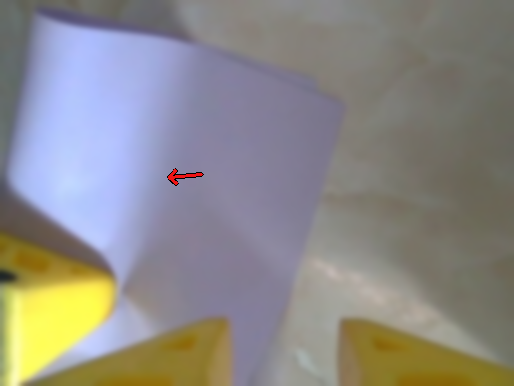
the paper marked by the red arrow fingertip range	6.6 centimetres
